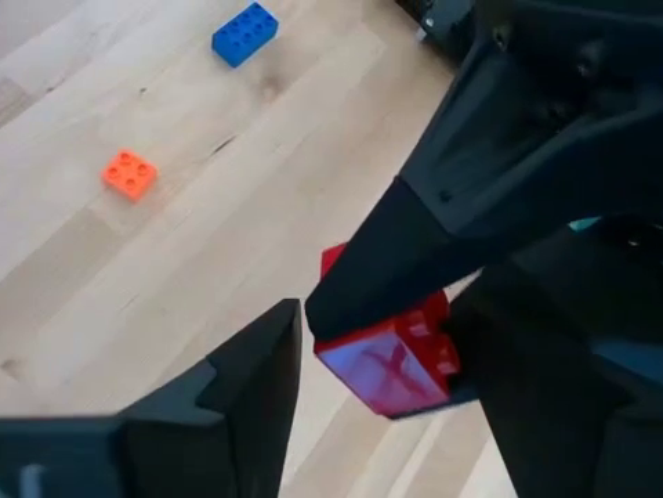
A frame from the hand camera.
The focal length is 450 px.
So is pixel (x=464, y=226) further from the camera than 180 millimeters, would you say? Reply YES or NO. NO
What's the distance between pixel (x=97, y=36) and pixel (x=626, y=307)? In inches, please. 18.8 inches
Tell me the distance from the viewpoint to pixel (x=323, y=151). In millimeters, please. 460 millimeters
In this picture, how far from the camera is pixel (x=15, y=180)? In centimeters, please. 36.9 centimeters
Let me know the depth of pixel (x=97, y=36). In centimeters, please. 41.9 centimeters
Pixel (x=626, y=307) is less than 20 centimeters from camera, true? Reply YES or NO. YES
